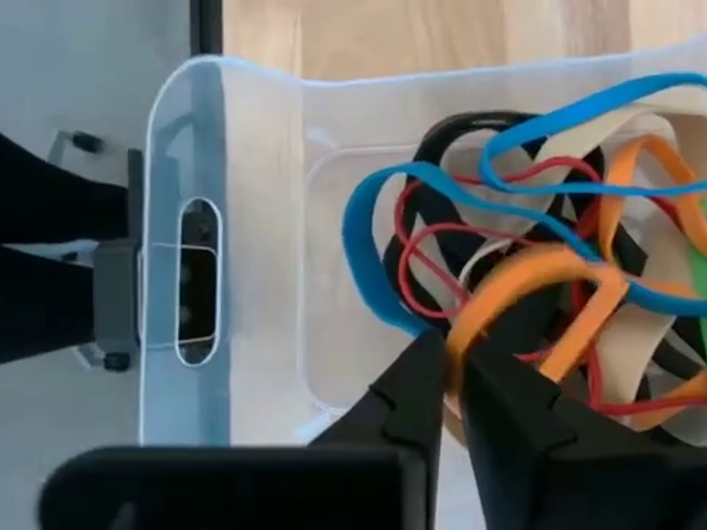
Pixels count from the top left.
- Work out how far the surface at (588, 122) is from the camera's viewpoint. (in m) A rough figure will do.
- I'd estimate 0.13 metres.
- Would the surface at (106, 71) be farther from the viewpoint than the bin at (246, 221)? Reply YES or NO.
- YES
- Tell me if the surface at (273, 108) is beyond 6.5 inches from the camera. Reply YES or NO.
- YES
